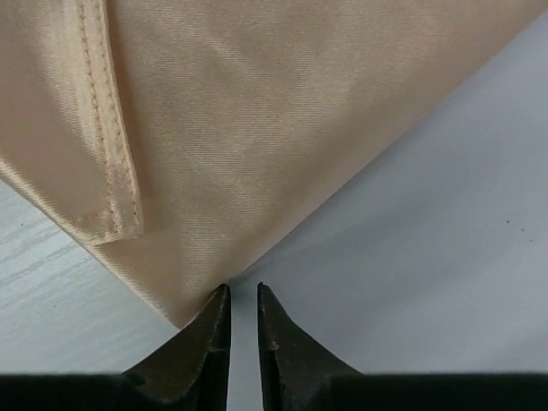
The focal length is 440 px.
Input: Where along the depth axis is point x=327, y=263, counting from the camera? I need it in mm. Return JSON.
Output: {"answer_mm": 155}
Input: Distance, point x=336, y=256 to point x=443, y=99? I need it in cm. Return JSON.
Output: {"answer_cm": 6.2}
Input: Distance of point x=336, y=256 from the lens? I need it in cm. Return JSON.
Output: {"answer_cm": 15.5}
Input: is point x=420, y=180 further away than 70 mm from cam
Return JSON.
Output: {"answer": true}
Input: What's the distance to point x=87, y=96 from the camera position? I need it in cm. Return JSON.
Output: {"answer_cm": 12.5}
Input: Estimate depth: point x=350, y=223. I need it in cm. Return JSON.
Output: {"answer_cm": 15.2}
